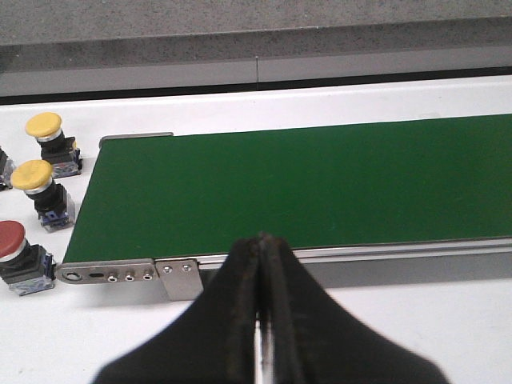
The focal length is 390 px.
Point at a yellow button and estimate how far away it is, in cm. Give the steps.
Pixel: (33, 174)
Edges: (12, 175), (51, 175)
Size in pixels = 51 - 12 = 39 px
Actual size ~ 3.6 cm
Distance = focal length * actual size / size in pixels = 390 * 3.6 / 39 = 36.0 cm
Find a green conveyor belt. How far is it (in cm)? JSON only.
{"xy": [424, 180], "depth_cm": 36.3}
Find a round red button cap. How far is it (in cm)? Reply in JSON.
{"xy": [11, 230], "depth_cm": 33.8}
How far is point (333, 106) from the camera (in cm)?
55.0
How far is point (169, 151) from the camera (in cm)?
40.4
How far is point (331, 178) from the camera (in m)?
0.370
